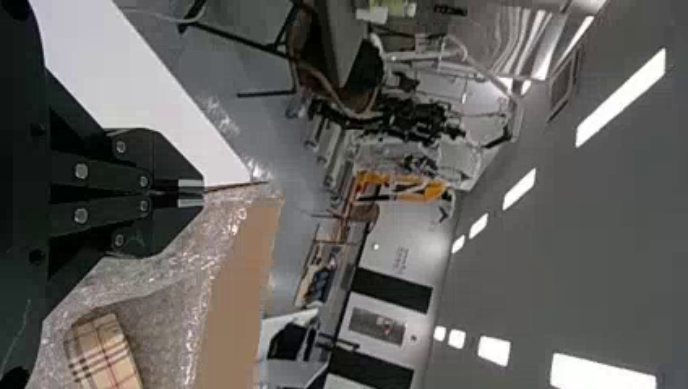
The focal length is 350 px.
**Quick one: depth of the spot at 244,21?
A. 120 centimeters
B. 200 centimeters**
B

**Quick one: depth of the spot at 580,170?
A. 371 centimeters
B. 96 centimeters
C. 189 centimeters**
A

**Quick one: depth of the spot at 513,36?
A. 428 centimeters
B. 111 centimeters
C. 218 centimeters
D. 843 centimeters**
A

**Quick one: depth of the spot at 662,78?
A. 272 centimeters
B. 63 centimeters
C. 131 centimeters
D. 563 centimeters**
A

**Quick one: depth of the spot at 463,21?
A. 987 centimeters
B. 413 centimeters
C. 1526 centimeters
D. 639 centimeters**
B

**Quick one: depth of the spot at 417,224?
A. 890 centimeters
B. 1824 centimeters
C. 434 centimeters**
A

